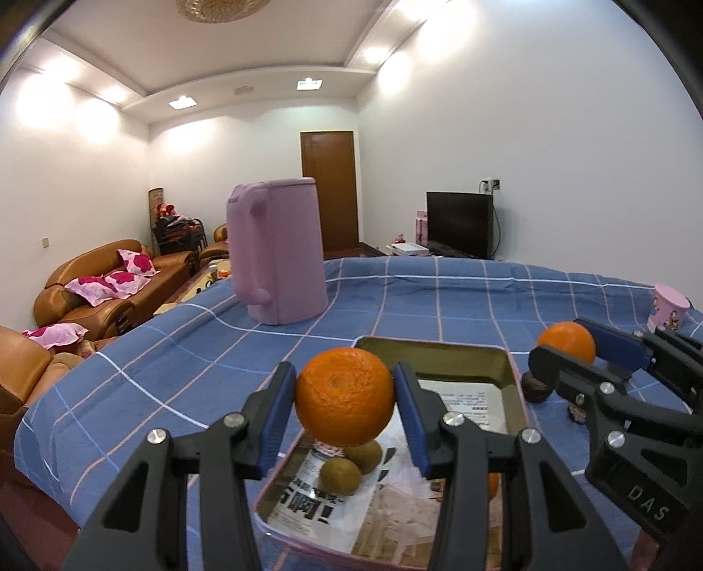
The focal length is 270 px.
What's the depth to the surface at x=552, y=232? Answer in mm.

1106mm.

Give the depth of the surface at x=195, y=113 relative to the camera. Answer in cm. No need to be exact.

I'd say 312cm.

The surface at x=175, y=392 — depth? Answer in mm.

About 240mm.

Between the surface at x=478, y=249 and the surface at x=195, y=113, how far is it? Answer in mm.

About 4586mm apart.

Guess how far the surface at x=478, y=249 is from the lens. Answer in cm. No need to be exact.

The depth is 160cm.

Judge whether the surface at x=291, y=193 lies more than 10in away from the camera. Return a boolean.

True

